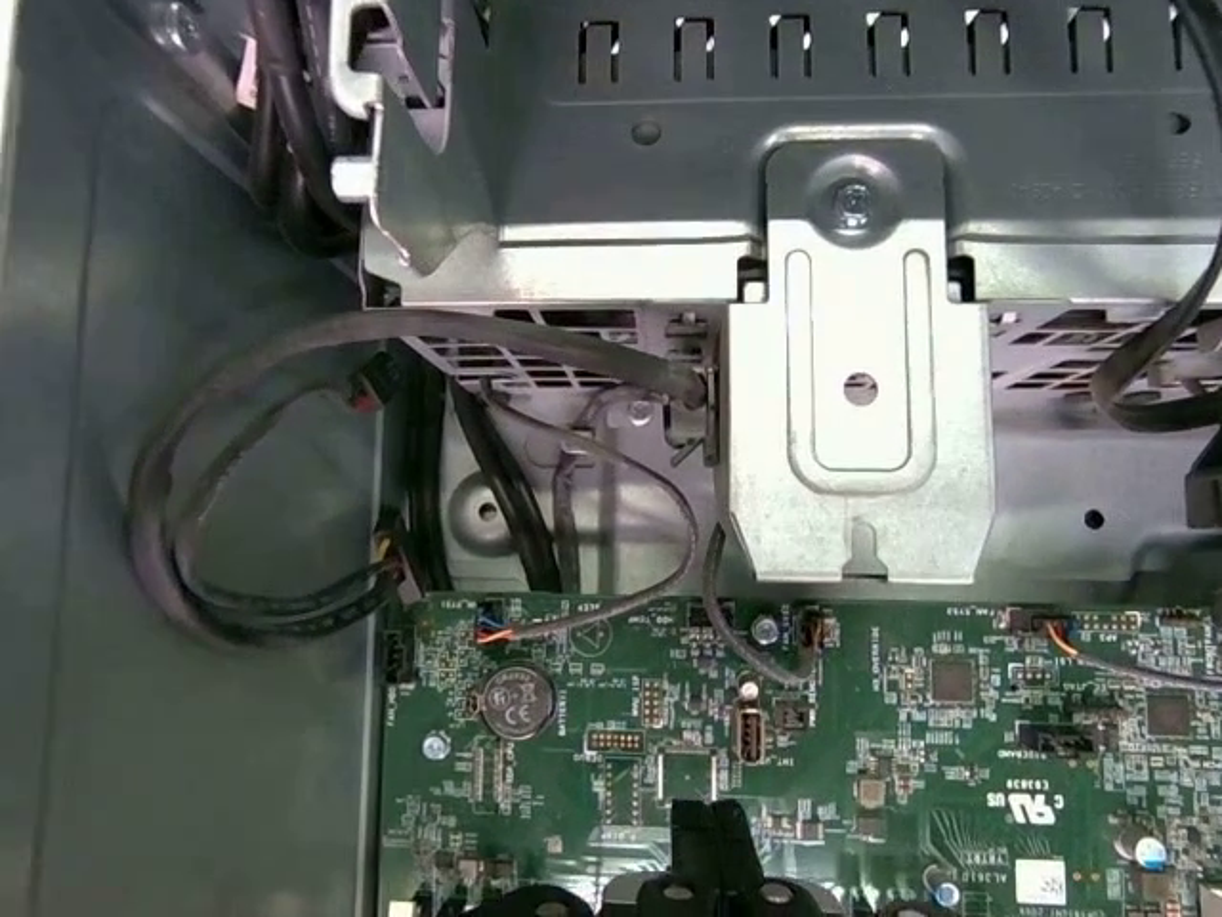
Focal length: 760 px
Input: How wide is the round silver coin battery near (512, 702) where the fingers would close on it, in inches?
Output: 0.9 in
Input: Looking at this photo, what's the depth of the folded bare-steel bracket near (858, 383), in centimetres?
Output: 13.0 cm
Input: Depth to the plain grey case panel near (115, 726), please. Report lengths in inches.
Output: 4.5 in
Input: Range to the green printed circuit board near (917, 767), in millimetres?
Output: 205 mm
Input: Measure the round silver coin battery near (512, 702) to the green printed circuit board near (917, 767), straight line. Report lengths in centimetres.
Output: 11.3 cm
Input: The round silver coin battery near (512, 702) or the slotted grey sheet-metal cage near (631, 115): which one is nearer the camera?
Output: the slotted grey sheet-metal cage
